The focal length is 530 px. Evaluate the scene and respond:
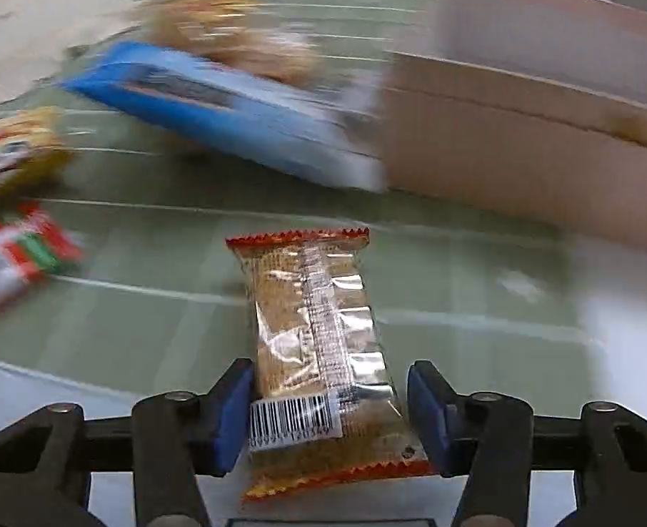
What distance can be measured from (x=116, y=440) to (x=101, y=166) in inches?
8.76

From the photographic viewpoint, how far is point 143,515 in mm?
59

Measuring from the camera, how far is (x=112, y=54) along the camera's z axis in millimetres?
246

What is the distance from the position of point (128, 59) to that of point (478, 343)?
20.6 cm

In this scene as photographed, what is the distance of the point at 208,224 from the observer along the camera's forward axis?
0.764 feet

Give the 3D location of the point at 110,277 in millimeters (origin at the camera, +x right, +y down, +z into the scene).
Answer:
(-89, 6, 210)

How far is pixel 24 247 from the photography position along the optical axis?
0.203m

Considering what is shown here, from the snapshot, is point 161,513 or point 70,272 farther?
point 70,272

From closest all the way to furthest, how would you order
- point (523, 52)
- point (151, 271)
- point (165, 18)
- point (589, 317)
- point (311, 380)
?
point (311, 380) < point (589, 317) < point (151, 271) < point (165, 18) < point (523, 52)

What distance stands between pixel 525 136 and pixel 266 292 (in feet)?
0.437

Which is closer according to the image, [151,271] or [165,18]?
[151,271]

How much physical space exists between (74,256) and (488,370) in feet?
0.579

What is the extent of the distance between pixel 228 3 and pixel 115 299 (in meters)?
0.213

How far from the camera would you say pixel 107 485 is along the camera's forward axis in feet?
0.472

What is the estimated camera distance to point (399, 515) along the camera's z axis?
13.8cm

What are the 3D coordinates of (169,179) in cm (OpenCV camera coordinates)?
(-7.8, -4.2, 26.0)

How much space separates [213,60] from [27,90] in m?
0.180

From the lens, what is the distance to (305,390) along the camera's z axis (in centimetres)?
12.4

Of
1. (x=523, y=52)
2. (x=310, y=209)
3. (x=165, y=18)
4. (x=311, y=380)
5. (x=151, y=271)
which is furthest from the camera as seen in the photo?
(x=523, y=52)

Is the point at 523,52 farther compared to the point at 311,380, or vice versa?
the point at 523,52

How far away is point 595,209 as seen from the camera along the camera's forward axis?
0.215 metres

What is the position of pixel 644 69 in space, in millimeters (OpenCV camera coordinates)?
(237, -142, 323)

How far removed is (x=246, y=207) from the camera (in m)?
0.240
